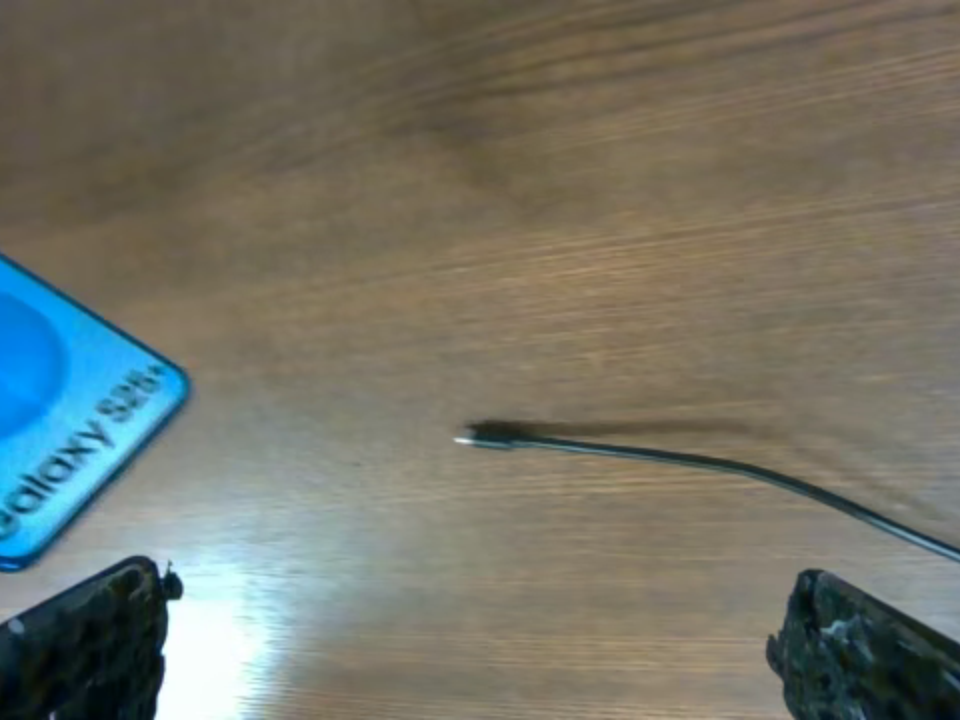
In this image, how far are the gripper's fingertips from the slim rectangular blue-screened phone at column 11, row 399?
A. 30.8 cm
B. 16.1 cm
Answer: B
